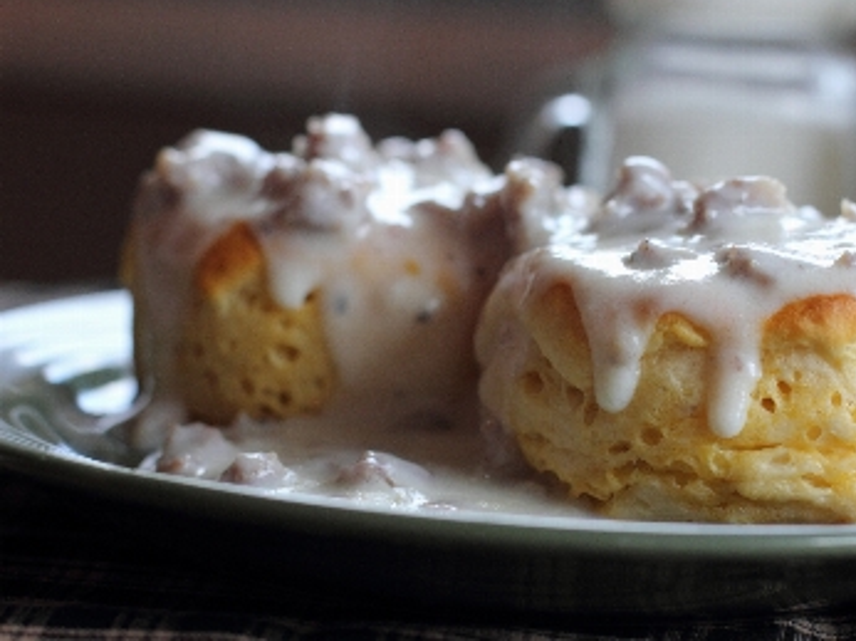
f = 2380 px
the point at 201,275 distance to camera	35.9 centimetres
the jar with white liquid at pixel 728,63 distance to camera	51.1 centimetres
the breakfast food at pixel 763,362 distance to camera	30.9 centimetres
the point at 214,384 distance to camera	36.1 centimetres
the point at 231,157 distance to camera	37.3 centimetres
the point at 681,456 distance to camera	30.9 centimetres
